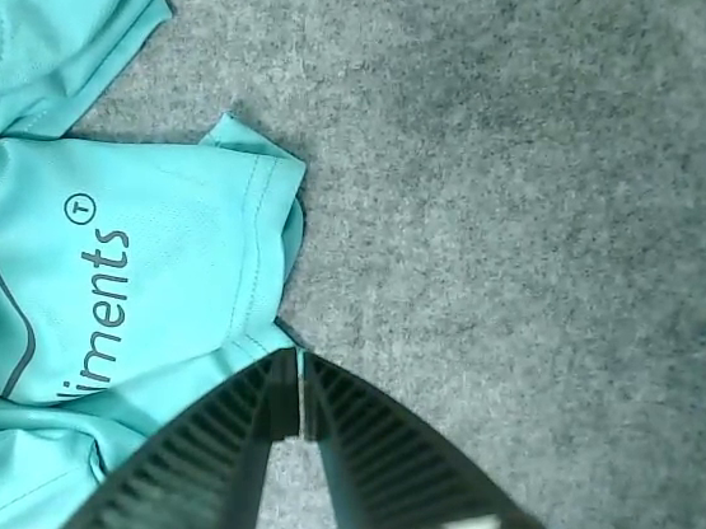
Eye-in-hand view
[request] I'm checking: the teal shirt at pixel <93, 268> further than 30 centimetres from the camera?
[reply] no
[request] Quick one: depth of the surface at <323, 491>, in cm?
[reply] approximately 24.8 centimetres
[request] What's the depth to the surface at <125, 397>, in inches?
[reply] approximately 9.5 inches
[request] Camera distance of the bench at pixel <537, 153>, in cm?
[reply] approximately 21.6 centimetres
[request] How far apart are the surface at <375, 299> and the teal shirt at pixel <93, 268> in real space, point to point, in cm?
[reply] approximately 10.9 centimetres
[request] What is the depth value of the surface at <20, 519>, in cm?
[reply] approximately 21.1 centimetres
